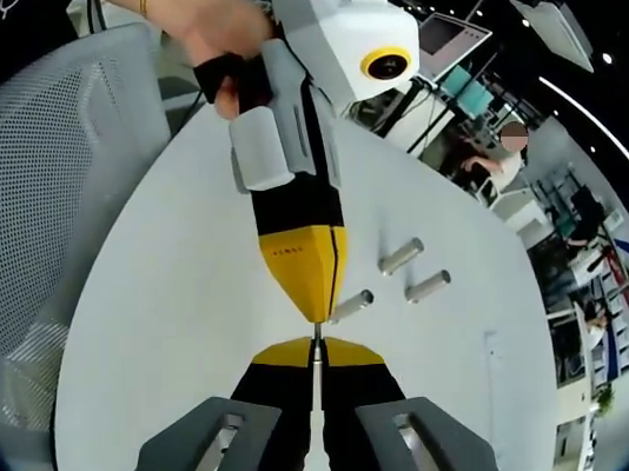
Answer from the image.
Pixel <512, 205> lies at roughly 2480 millimeters from the camera.
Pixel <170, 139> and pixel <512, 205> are 3565 millimeters apart.
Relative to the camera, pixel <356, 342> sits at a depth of 246 millimeters.
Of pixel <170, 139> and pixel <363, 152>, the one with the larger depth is pixel <363, 152>.
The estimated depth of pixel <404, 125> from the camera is 1888 millimeters.
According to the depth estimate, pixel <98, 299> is 148 millimeters from the camera.
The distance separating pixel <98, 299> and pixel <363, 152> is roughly 481 millimeters.
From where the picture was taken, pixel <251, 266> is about 240 millimeters away.
